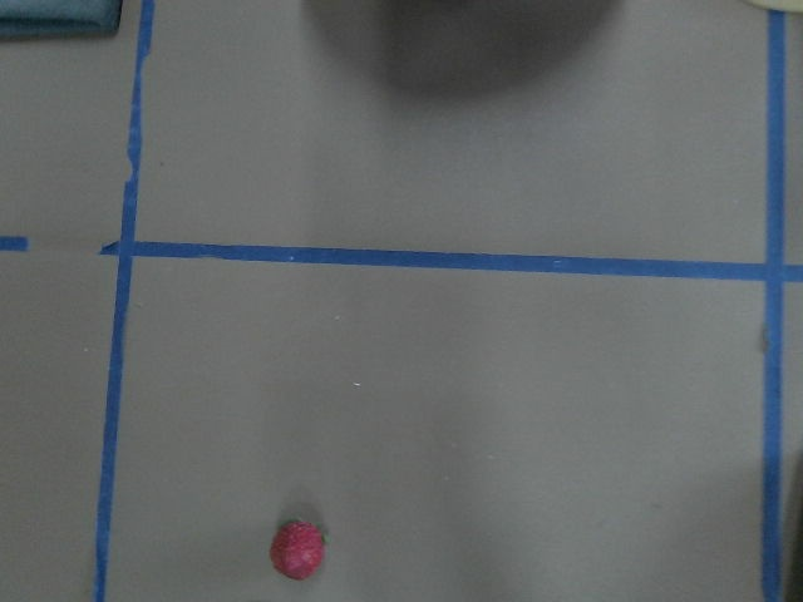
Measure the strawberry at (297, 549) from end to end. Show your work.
True size ≈ 3.0 cm
Endpoints: (275, 538), (321, 561)
Apparent size = sqrt((321 - 275)^2 + (561 - 538)^2) = 51 px
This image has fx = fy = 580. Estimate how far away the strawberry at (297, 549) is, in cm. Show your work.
Distance = focal length * true size / apparent size = 580 * 3.0 / 51 = 34.1 cm
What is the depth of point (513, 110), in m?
0.356
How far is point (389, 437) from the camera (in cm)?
35.3
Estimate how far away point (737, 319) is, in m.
0.334
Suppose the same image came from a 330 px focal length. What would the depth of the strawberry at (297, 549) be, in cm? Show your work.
Distance = focal length * true size / apparent size = 330 * 3.0 / 51 = 19.4 cm
